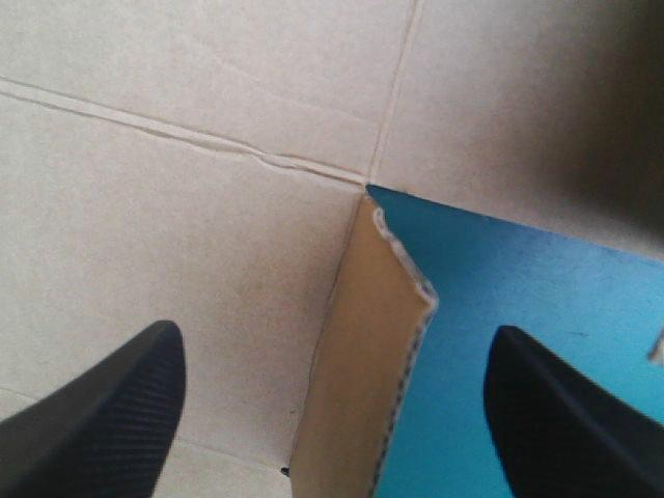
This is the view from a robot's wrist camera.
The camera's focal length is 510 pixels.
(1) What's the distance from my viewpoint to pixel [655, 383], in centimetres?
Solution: Around 16.1 centimetres
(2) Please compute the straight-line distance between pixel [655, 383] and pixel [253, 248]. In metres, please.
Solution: Around 0.132 metres
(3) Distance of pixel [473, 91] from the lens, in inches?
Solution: Around 5.7 inches
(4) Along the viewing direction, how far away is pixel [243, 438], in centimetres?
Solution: Around 18.0 centimetres
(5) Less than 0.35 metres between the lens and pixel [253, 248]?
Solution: Yes
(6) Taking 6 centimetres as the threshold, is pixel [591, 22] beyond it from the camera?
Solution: Yes
